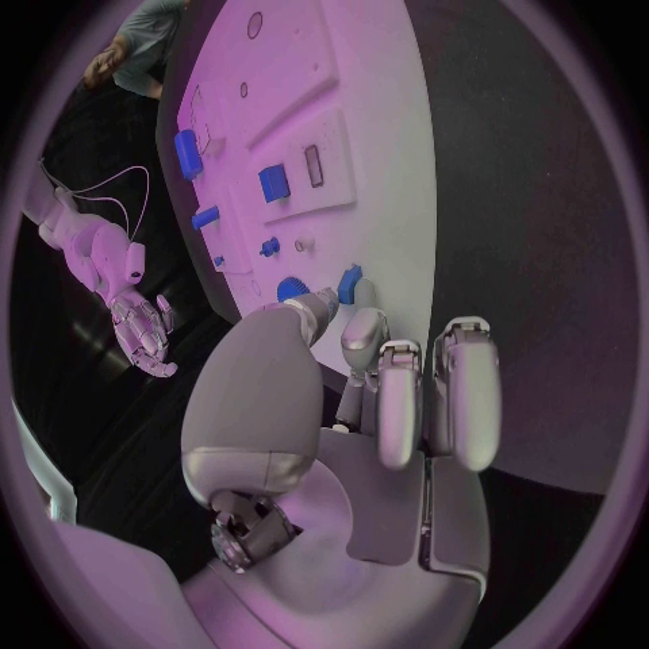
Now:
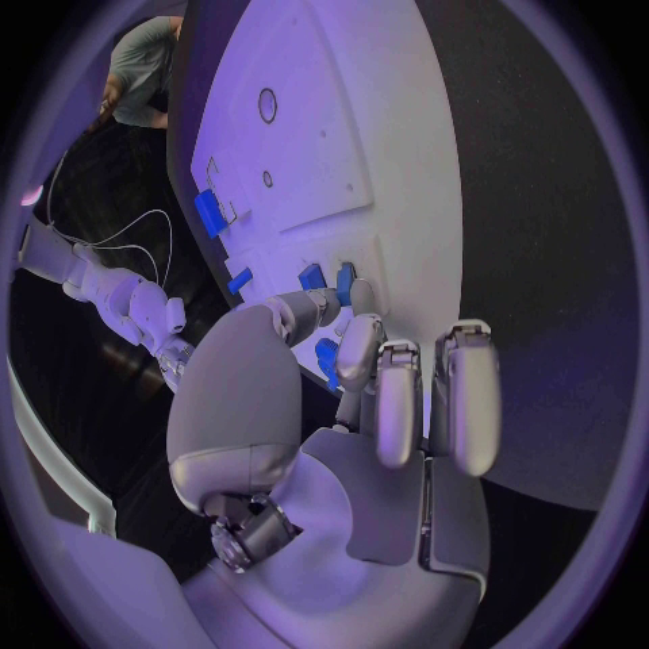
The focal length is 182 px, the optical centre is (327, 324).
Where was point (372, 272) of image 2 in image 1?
[336, 148]
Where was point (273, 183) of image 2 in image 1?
[248, 91]
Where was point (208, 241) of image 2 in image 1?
[184, 198]
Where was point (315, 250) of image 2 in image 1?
[280, 148]
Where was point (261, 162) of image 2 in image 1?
[241, 78]
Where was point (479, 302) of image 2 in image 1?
[460, 163]
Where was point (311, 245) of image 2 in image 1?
[276, 144]
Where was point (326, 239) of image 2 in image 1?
[291, 131]
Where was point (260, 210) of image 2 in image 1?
[233, 133]
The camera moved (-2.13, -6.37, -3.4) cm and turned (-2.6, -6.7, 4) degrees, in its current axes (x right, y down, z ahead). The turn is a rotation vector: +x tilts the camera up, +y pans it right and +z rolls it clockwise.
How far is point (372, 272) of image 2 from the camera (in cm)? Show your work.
In image 1: (336, 148)
Lens distortion: too large to triangulate
Estimated depth: about 12.3 cm
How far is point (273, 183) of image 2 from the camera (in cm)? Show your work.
In image 1: (248, 91)
Lens distortion: too large to triangulate
Estimated depth: about 13.4 cm
